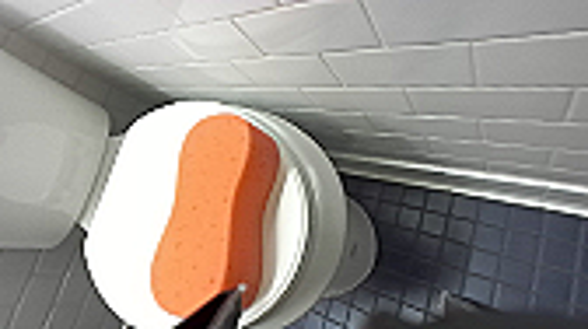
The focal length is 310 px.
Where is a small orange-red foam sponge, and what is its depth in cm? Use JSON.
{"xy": [208, 260], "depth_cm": 31.4}
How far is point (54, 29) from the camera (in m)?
0.563
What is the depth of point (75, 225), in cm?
80.7
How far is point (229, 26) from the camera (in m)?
0.373
